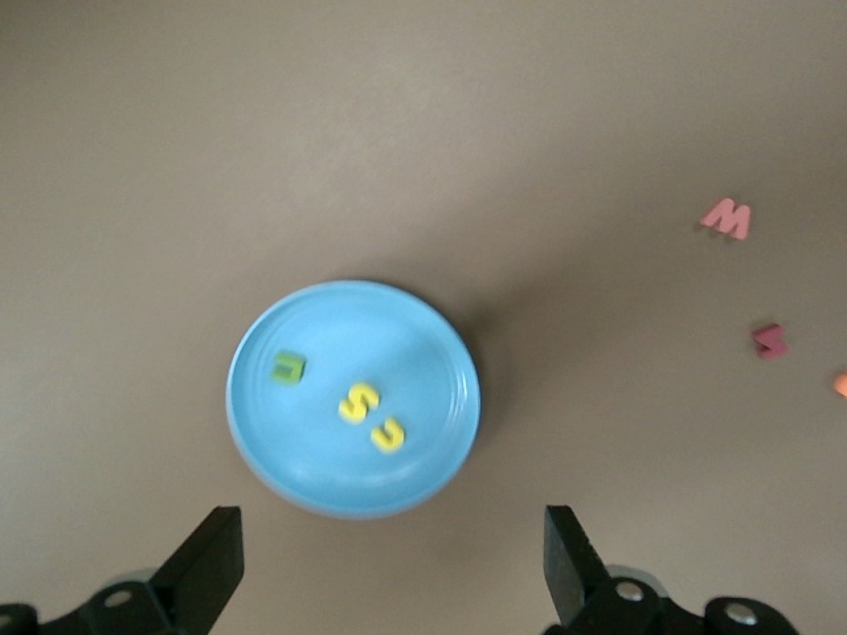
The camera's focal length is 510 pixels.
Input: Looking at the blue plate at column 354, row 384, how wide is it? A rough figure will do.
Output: 0.20 m
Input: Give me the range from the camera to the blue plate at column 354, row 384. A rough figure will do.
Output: 0.42 m
